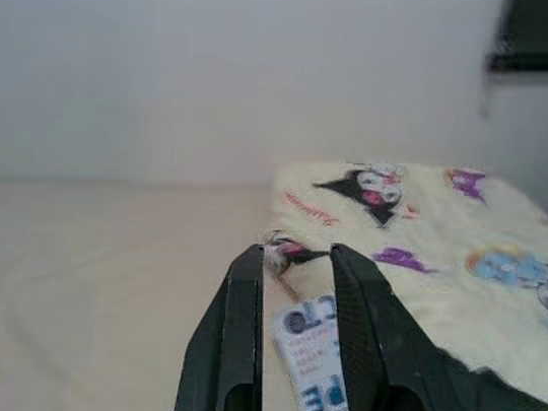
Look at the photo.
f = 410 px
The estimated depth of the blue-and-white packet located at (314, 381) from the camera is 575 millimeters.
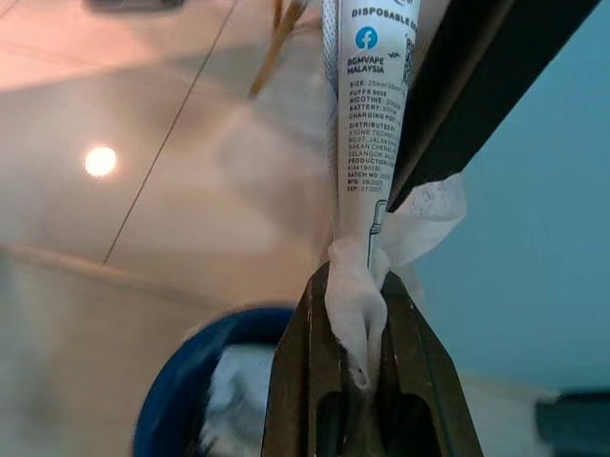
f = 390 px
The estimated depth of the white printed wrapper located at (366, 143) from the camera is 78 millimeters.
